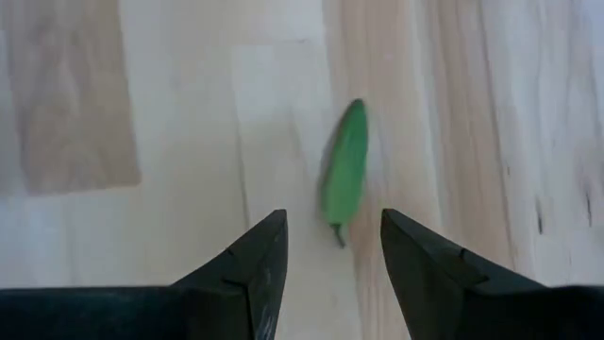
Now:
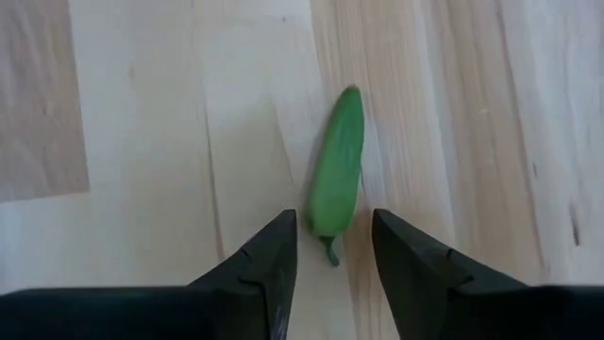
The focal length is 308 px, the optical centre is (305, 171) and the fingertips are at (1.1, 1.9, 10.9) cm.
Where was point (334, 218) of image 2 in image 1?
[343, 209]
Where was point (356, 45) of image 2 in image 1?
[362, 64]
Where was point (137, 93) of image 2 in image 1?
[180, 100]
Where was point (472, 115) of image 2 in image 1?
[457, 121]
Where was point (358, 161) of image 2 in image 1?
[363, 161]
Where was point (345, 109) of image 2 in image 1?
[353, 119]
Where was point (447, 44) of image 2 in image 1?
[439, 62]
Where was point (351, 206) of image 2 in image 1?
[357, 199]
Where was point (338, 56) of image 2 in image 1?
[347, 73]
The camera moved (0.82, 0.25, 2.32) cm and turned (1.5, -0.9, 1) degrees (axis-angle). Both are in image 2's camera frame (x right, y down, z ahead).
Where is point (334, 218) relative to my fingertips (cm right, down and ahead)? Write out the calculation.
Same point in image 1: (343, 209)
Lens distortion: small
Without the rotation = (343, 209) rotated by (-1.5, 0.9, -1) degrees = (349, 217)
Disparity in x = 349 - 334 = 15 px
Pixels from centre = 349 - 305 = 44 px
Depth = (focal length * move right - pixels from centre * move ahead) / disparity = (308 * 0.82 - 44 * 2.32) / 15 = (252.56 - 102.08) / 15 = 150.48 / 15 = 10.0 cm
Right of the camera = (x - centre x) * depth / focal length = (334 - 305) * 10.0 / 308 = 0.9 cm
Down from the camera = (y - centre y) * depth / focal length = (218 - 171) * 10.0 / 308 = 1.5 cm
From the fingertips = (right, down, depth) - fingertips = (0.9, 1.5, 10.0) - (1.1, 1.9, 10.9) = (-0.2, -0.4, -0.9) cm
Between the fingers? yes
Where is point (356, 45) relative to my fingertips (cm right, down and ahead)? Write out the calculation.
Same point in image 1: (362, 64)
Lens distortion: small
Without the rotation = (362, 64) rotated by (-1.5, 0.9, -1) degrees = (365, 72)
Disparity in y = 72 - 45 = 27 px
Pixels from centre = 72 - 171 = -99 px
Depth = (focal length * move down - pixels from centre * move ahead) / disparity = (308 * 0.25 - (-99) * 2.32) / 27 = (77 - (-229.68)) / 27 = 306.68 / 27 = 11.4 cm
Right of the camera = (x - centre x) * depth / focal length = (356 - 305) * 11.4 / 308 = 1.9 cm
Down from the camera = (y - centre y) * depth / focal length = (45 - 171) * 11.4 / 308 = -4.7 cm
From the fingertips = (right, down, depth) - fingertips = (1.9, -4.7, 11.4) - (1.1, 1.9, 10.9) = (0.8, -6.6, 0.5) cm
Between the fingers? no
